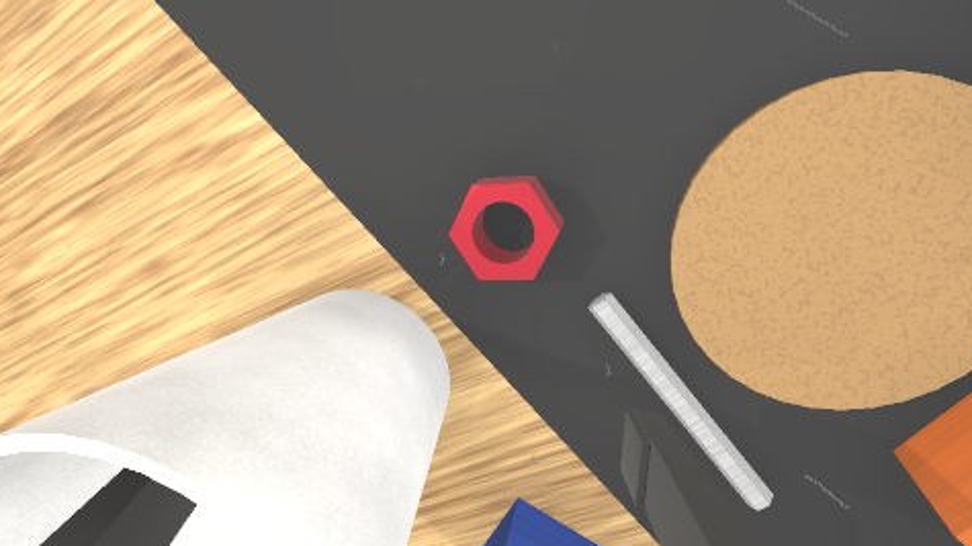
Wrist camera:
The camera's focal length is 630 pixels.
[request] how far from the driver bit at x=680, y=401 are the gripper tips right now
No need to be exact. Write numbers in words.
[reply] eight centimetres
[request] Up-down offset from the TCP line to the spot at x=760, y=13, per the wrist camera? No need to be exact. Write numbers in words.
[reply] up by ten centimetres
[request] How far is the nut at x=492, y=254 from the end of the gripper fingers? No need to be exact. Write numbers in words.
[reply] five centimetres
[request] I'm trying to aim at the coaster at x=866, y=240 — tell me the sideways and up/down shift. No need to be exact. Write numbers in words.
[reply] right by eleven centimetres; up by four centimetres
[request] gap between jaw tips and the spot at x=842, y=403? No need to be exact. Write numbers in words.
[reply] eleven centimetres
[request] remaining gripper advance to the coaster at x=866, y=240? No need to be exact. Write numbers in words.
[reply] two centimetres
